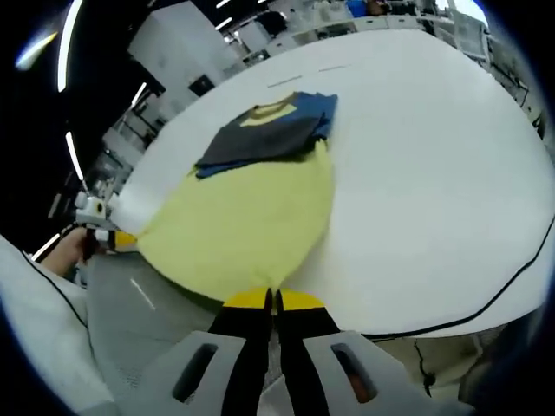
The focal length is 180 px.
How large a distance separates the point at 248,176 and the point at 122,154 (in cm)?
744.6

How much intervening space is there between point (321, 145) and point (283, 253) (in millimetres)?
154

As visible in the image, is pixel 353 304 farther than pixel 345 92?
No

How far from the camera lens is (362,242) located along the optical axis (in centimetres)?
15.7

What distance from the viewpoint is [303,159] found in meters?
0.25

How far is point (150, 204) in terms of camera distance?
0.53m

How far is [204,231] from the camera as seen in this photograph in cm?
25.9

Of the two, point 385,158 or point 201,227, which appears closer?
point 385,158

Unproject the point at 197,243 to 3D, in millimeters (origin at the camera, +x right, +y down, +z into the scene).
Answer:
(-113, 51, 251)

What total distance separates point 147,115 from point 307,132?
7806 millimetres

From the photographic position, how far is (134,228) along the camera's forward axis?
52.6 cm

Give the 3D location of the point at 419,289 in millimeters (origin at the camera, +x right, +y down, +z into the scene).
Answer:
(122, 67, 108)

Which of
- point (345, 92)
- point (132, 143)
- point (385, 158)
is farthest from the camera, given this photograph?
point (132, 143)

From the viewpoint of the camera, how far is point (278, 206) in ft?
0.70

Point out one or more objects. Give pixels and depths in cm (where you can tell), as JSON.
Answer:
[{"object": "black cable", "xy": [512, 278]}, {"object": "yellow cloth", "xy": [251, 225], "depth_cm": 21.5}]

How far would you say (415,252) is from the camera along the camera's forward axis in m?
0.12

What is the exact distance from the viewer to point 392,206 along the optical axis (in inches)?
6.17

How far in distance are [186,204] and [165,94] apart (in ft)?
12.14
